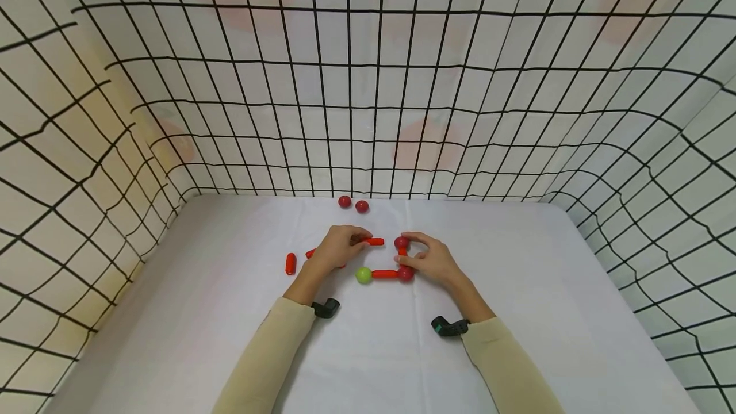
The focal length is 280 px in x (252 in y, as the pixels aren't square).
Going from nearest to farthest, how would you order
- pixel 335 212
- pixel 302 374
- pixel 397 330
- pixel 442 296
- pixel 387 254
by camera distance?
pixel 302 374, pixel 397 330, pixel 442 296, pixel 387 254, pixel 335 212

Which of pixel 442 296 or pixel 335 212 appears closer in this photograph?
pixel 442 296

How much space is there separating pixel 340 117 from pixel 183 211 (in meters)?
0.482

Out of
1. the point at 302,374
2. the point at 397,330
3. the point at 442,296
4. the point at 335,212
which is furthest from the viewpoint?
the point at 335,212

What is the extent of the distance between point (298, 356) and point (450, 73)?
0.613m

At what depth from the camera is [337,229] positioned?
22.03 inches

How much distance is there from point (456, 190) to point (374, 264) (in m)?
0.307

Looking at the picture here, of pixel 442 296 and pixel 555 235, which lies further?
pixel 555 235

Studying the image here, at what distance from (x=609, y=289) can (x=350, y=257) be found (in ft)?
1.801

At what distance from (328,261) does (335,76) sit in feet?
1.242

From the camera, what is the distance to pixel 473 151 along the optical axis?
0.619 meters

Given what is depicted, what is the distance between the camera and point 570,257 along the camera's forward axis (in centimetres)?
63.8

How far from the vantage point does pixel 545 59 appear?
1.566ft

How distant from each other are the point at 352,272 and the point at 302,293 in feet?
0.481

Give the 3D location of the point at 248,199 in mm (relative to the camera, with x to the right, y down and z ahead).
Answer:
(-305, -27, 747)

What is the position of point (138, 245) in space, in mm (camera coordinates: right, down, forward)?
(-452, 84, 562)

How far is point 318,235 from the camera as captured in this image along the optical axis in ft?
2.157

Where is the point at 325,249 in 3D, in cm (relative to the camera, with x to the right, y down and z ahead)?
(-7.0, 8.6, 52.5)

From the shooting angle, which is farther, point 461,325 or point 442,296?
point 442,296

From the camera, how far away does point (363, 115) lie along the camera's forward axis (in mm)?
571

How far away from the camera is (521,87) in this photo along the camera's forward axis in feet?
1.676

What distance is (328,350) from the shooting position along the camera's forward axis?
472mm

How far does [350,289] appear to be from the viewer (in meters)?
0.564
